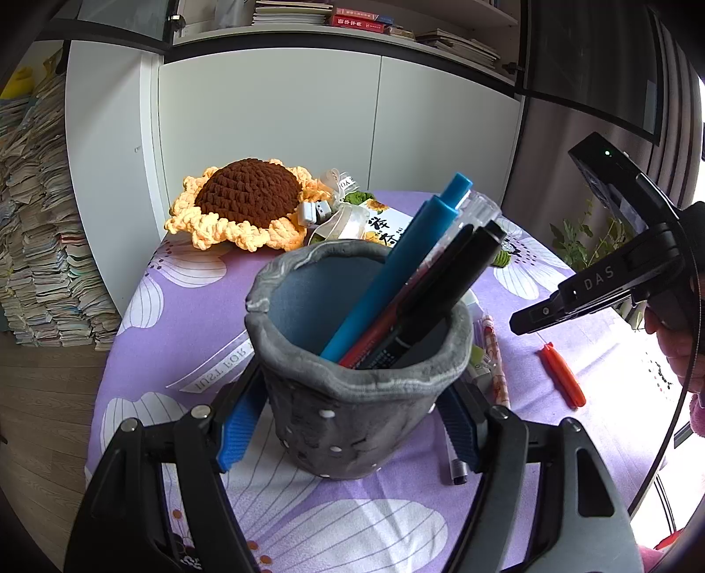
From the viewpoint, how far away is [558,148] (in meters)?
0.61

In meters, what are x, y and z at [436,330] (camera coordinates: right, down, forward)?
(0.028, 0.014, 0.087)

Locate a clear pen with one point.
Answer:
(454, 459)

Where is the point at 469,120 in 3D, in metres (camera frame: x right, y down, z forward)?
(0.341, -0.495, 0.632)

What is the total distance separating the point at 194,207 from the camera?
24.8cm

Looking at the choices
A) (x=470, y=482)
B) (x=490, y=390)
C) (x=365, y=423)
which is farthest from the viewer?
(x=490, y=390)

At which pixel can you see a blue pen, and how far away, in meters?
(396,269), 0.086 meters

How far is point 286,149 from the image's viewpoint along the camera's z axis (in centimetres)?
56.3

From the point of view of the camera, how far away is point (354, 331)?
97mm

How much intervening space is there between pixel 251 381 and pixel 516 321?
0.623 feet

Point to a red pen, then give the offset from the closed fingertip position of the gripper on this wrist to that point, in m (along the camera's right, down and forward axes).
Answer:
[375,339], offset (0.008, -0.017, -0.038)

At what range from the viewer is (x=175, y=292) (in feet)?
0.72

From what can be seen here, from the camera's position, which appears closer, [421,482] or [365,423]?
[365,423]

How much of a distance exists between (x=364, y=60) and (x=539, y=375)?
685mm

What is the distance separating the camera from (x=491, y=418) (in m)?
0.07

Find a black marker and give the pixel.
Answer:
(440,295)

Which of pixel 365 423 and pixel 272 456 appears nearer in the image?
pixel 365 423

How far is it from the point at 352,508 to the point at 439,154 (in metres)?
0.80

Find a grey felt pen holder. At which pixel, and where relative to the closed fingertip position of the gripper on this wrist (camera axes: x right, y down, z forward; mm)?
[352, 388], offset (0, -13, -74)

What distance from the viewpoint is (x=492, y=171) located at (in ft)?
2.53

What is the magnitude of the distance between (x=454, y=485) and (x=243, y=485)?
115mm

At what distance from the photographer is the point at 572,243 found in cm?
48.4
